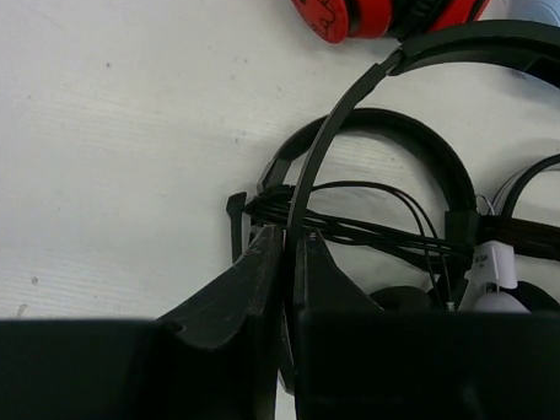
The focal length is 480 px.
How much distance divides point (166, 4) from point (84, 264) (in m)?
0.19

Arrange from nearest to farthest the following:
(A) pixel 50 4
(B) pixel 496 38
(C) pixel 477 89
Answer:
(B) pixel 496 38
(A) pixel 50 4
(C) pixel 477 89

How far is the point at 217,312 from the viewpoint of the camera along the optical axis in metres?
0.09

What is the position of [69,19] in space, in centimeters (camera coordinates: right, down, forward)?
(-14.3, -13.0, 32.7)

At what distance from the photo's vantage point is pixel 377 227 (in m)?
0.32

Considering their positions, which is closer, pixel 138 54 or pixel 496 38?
pixel 496 38

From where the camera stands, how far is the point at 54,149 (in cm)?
32.9

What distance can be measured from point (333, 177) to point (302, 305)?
0.895ft

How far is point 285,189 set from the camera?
303 millimetres

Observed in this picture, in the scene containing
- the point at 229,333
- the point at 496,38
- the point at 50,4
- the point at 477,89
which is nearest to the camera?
the point at 229,333

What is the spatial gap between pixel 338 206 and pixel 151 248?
0.14m

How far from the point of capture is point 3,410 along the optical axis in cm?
3.2

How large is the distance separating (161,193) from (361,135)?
5.95 inches

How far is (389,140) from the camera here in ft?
1.18

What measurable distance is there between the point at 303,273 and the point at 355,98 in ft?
0.17

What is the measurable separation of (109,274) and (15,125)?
0.12m

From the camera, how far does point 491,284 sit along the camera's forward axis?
33.3cm

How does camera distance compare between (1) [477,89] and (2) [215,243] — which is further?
(1) [477,89]

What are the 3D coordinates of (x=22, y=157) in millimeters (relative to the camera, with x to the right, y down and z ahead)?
(-171, -35, 327)

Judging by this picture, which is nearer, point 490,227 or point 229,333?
point 229,333

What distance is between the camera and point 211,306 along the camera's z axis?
0.289 ft

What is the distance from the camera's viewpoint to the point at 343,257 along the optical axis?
35.8cm

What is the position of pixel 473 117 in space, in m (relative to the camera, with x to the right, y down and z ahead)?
(0.154, -0.074, 0.369)
